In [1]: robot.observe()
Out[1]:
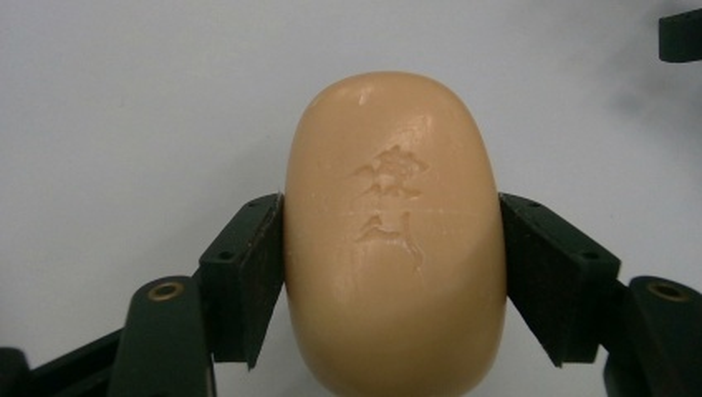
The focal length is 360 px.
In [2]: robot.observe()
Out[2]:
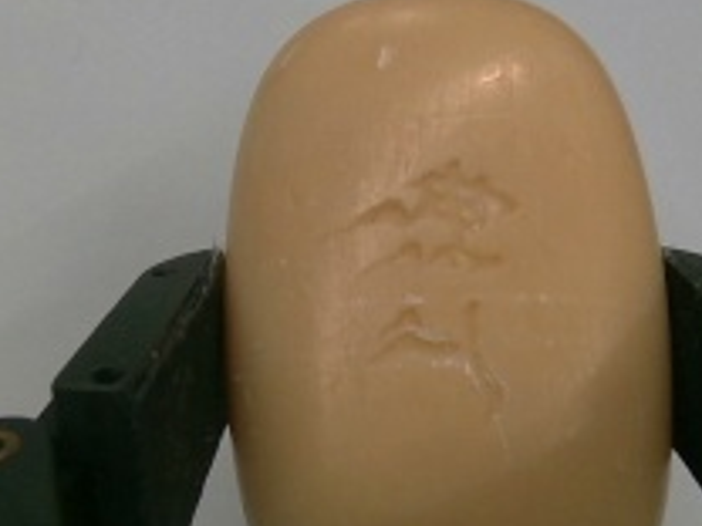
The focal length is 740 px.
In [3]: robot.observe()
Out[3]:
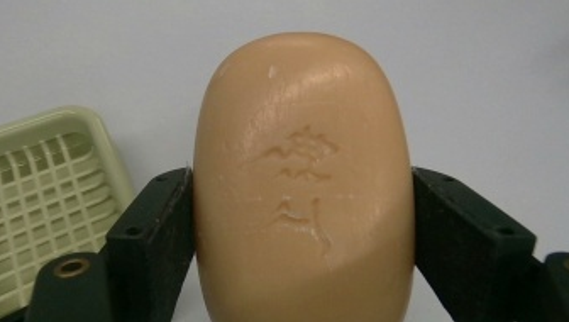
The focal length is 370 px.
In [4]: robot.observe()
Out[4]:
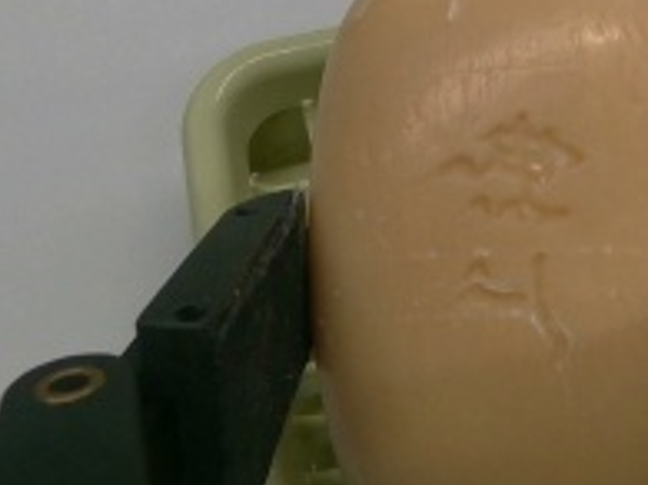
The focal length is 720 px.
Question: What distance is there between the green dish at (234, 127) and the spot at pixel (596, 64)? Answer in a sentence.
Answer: It comes to 8.5 cm.

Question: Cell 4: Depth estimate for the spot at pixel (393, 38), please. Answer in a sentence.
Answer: The depth is 8.7 cm.

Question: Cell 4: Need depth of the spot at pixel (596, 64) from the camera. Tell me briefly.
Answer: 8.0 cm.

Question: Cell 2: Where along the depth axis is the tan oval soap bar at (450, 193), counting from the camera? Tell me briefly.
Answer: Estimated at 8.3 cm.

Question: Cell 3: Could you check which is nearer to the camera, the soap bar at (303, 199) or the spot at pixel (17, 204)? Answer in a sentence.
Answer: The closer one is the soap bar at (303, 199).

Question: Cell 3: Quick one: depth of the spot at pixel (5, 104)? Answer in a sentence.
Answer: It's 23.0 cm away.

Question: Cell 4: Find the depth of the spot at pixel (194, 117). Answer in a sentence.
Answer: I'd estimate 14.6 cm.

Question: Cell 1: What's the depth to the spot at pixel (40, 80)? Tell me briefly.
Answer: Depth: 19.3 cm.

